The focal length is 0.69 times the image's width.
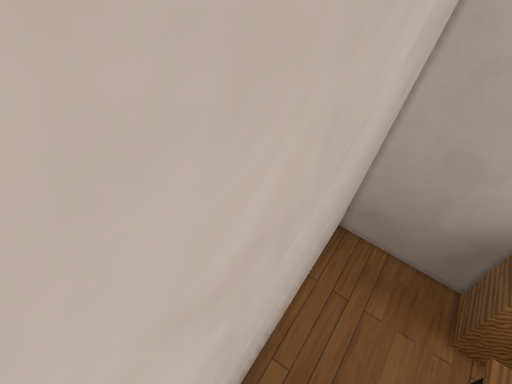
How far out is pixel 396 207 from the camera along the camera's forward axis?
2.49 m

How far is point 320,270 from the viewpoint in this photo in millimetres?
2577

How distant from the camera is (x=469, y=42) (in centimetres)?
171.2

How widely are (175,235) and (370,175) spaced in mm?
2387

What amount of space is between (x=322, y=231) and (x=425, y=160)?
107.6cm

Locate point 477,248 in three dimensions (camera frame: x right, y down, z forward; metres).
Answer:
(1.446, 0.369, 2.333)

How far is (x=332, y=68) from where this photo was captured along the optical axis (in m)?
0.35

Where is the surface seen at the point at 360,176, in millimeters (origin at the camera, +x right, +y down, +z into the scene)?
(575, -85, 1968)

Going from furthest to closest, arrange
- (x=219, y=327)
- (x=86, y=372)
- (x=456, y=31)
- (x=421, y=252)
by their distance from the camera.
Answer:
(x=421, y=252)
(x=456, y=31)
(x=219, y=327)
(x=86, y=372)

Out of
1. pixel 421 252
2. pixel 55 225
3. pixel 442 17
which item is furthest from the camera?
pixel 421 252

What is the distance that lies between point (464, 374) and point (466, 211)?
3.336 feet

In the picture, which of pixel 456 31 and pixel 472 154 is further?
pixel 472 154

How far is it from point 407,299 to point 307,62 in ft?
8.60

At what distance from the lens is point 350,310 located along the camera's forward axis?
2402 millimetres

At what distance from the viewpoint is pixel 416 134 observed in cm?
211.3

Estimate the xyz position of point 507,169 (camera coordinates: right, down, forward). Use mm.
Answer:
(1373, -123, 1951)

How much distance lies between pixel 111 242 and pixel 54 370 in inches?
2.97

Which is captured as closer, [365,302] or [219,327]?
[219,327]

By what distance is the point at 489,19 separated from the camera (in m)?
1.62

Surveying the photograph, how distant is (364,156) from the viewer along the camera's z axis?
1.41 metres

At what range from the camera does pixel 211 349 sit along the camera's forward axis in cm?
56.0

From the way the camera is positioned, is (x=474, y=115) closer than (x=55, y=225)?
No

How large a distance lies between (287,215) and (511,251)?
2.29 metres
